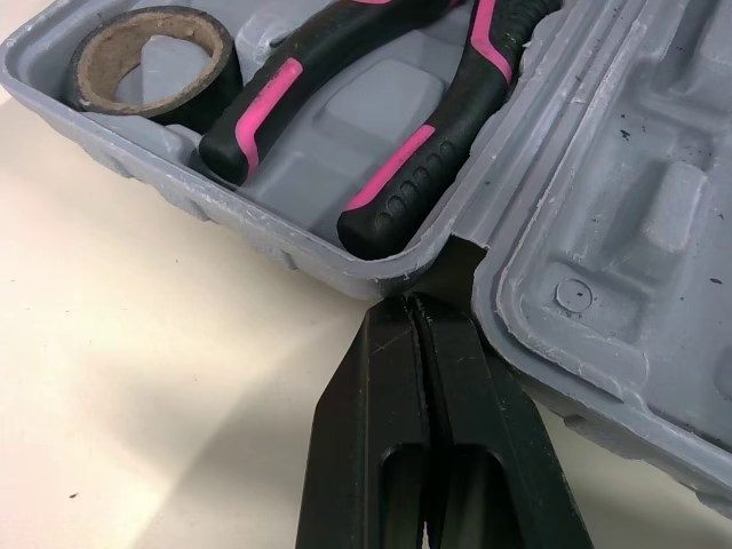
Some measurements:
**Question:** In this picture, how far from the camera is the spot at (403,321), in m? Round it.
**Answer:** The depth is 0.08 meters.

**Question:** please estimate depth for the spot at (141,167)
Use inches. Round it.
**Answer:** Its depth is about 4 inches.

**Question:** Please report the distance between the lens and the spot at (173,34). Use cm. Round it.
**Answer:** Looks like 12 centimeters.

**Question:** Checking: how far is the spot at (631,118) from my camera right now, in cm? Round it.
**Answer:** Maybe 11 centimeters.

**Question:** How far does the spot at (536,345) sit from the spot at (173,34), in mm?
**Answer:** Close to 121 millimeters.

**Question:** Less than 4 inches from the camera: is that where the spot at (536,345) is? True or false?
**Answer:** True

